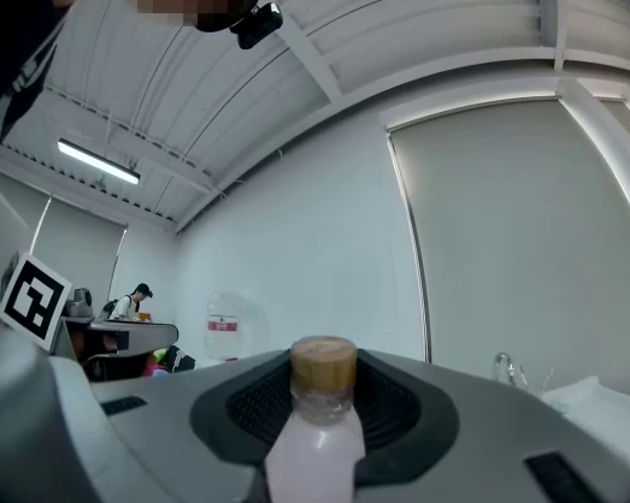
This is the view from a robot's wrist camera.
<question>From the point at (x=177, y=179), how far is the tan cap located at (x=322, y=362)? Answer in a sentence.</question>
<answer>Measured in 3D, the distance from the point at (x=177, y=179) to the tan cap located at (x=322, y=362) is 3145 mm.</answer>
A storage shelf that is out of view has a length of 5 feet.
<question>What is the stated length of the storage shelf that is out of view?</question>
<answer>5 feet</answer>
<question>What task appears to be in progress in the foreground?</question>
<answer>A gripper appears to be holding or handling a bottle-like object.</answer>
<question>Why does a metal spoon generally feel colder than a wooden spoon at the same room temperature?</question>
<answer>Metal conducts heat away from the hand more quickly than wood does.</answer>
<question>Distance of the point at (x=340, y=270) from the lens? Answer in a sentence.</question>
<answer>From the lens, the point at (x=340, y=270) is about 951 mm away.</answer>
<question>does the tan cap located at (x=322, y=362) exceed 200 mm in distance from the camera</question>
<answer>No.</answer>
<question>Who's farther from the camera here, the point at (x=412, y=190) or the point at (x=177, y=179)? Answer in a sentence.</question>
<answer>Of the point at (x=412, y=190) and the point at (x=177, y=179), the one with the larger depth is the point at (x=177, y=179).</answer>
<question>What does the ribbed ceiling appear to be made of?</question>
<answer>Painted corrugated metal</answer>
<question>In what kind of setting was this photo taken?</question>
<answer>It was taken in an indoor room with pale walls and a white ribbed ceiling.</answer>
